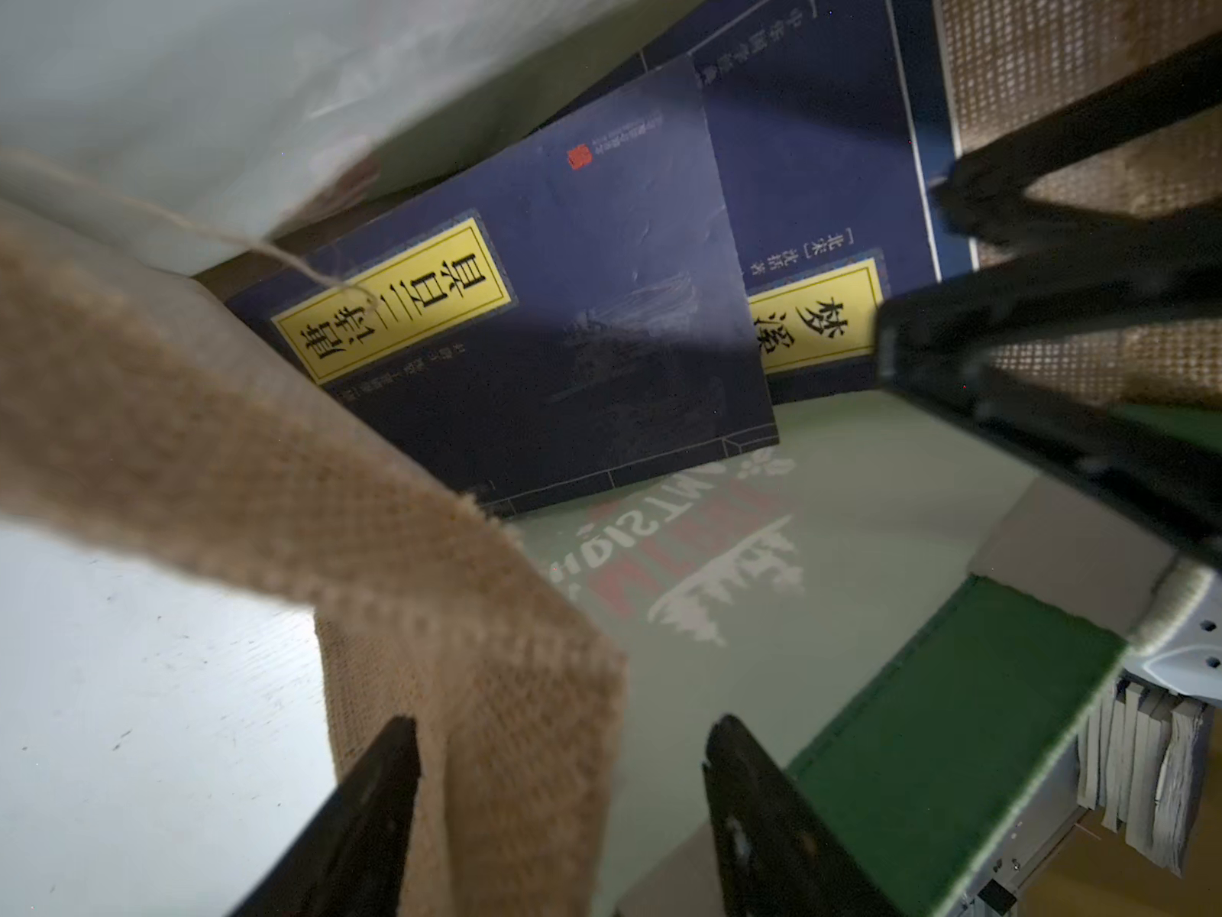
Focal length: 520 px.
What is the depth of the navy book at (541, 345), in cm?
19.1
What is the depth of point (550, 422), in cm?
21.6
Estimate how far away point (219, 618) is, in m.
0.245
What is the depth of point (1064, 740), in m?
0.097
